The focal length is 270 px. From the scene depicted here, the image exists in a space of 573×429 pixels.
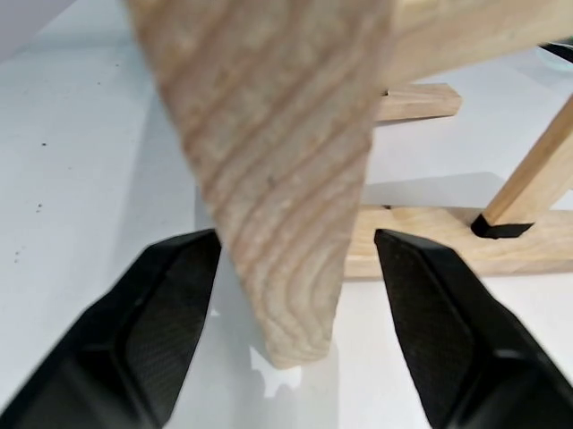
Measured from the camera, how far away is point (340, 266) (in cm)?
7.7

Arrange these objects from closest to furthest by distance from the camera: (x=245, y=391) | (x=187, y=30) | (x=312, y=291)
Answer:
(x=187, y=30)
(x=312, y=291)
(x=245, y=391)

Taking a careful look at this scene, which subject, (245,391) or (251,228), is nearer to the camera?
(251,228)

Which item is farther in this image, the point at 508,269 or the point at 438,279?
the point at 508,269

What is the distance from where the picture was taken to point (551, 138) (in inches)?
4.05

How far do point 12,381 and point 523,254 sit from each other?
25.6 cm

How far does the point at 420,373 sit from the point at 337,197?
5.1cm

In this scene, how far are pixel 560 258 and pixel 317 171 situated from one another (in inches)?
6.78

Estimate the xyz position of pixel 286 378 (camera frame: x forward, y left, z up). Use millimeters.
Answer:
(125, 1, -70)

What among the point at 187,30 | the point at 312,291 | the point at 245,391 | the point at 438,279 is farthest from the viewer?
the point at 245,391

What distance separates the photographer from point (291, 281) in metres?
0.078

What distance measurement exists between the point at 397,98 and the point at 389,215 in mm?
175

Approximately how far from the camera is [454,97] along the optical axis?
28.1cm

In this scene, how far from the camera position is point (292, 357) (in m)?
0.120

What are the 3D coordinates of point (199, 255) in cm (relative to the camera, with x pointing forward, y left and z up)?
(8.1, 2.7, -0.8)

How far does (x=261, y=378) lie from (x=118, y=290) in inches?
3.48

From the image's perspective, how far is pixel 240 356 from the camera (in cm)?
13.0

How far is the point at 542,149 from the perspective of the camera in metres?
0.108

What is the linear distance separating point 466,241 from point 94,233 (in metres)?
0.219

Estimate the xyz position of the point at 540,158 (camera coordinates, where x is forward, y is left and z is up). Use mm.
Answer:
(109, -101, 28)

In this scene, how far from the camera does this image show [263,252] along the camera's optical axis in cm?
6.9

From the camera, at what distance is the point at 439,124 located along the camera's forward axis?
0.284 metres

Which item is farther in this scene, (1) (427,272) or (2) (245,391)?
(2) (245,391)
